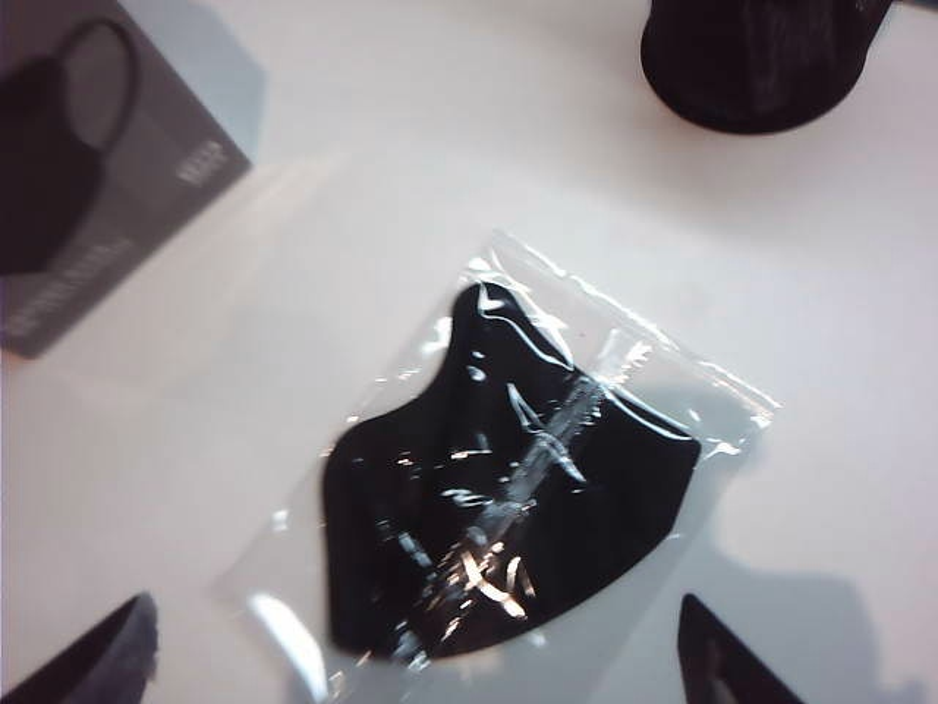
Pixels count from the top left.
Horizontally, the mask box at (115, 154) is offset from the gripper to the left.
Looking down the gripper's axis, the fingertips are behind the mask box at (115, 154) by 173 millimetres.
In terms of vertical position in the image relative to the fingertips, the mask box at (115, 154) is further up.
